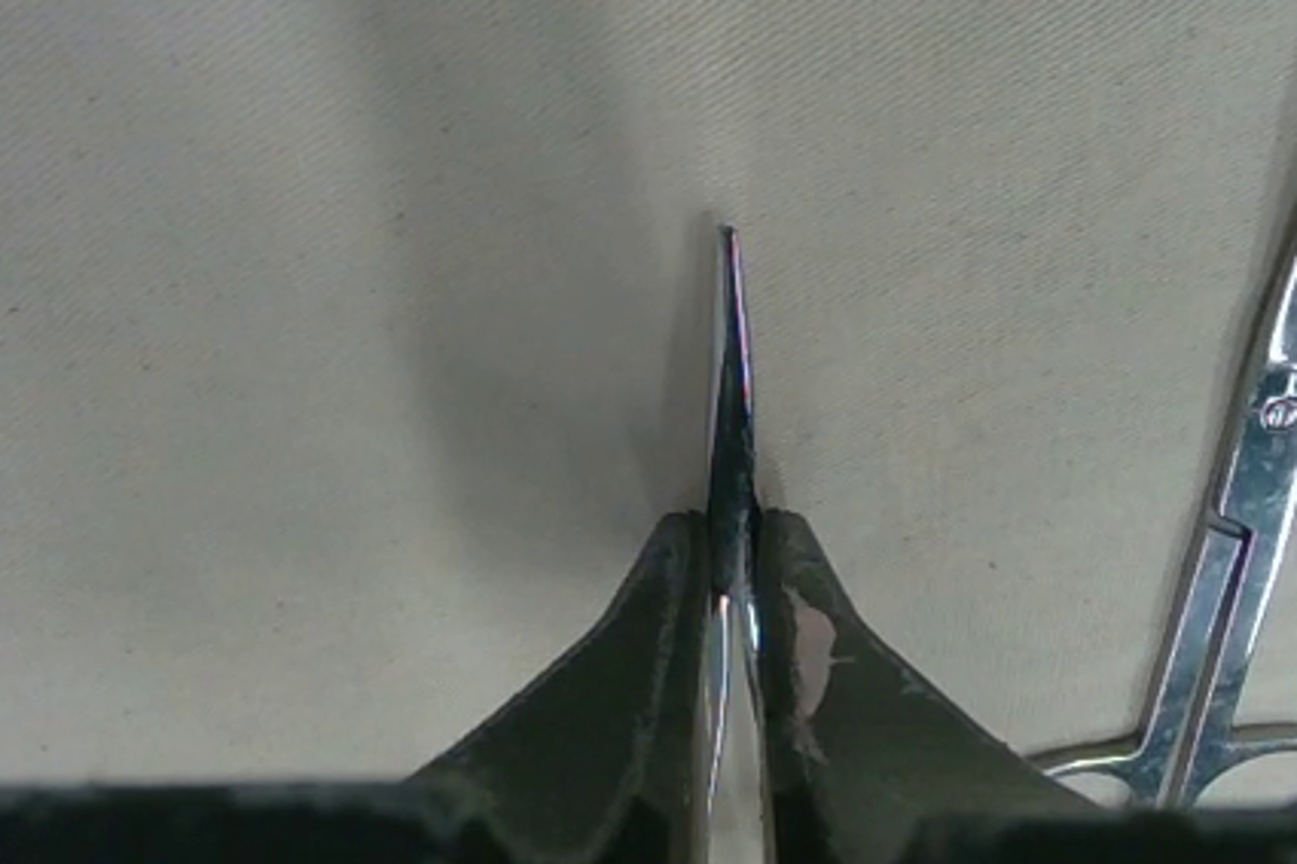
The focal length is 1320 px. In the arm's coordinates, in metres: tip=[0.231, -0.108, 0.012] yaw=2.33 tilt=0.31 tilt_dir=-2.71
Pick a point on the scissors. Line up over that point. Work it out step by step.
Scissors: pixel (1182, 749)
Where the gripper would land: (730, 524)
Error right in the picture ~ 0.064 m
Error up in the picture ~ -0.050 m
Picture right, in the arm's axes = (cos(yaw), sin(yaw)) = (cos(2.33), sin(2.33)) = (-0.688, 0.725)
Picture up, in the arm's axes = (-sin(yaw), cos(yaw)) = (-0.725, -0.688)
Move = error right * picture right + error up * picture up = 0.064 * (-0.688, 0.725) + (-0.050) * (-0.725, -0.688) = (-0.008, 0.081) m
Target = tip + move = (0.231, -0.108) + (-0.008, 0.081) = (0.223, -0.027) m
Distance to move = sqrt((-0.008)**2 + 0.081**2) = 0.081 m
Lined up before moving (within 0.02 m)? 0.081 >= 0.02, so no
